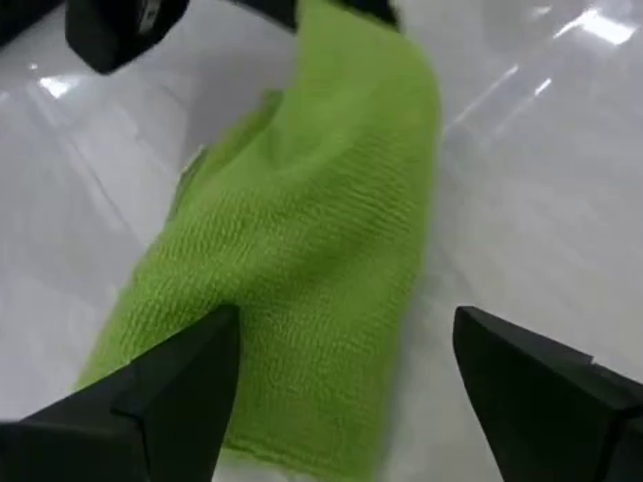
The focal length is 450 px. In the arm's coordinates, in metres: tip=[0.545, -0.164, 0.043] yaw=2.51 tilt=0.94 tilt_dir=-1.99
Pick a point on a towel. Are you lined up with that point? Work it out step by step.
Towel: at (309, 237)
Where the gripper would land if lowered vertically: (368, 356)
Offset right in the image ~ -0.009 m
Offset up in the image ~ 0.026 m
Image right, in the arm's axes = (cos(yaw), sin(yaw)) = (cos(2.51), sin(2.51)) = (-0.807, 0.590)
Image up, in the arm's axes = (-sin(yaw), cos(yaw)) = (-0.590, -0.807)
Move = offset right * image right + offset up * image up = -0.009 * (-0.807, 0.590) + 0.026 * (-0.590, -0.807) = (-0.008, -0.026) m
New position = tip + move = (0.545, -0.164) + (-0.008, -0.026) = (0.537, -0.190) m
Distance to move = sqrt((-0.008)**2 + (-0.026)**2) = 0.027 m
Lined up (within 0.02 m)? 0.027 >= 0.02, so no
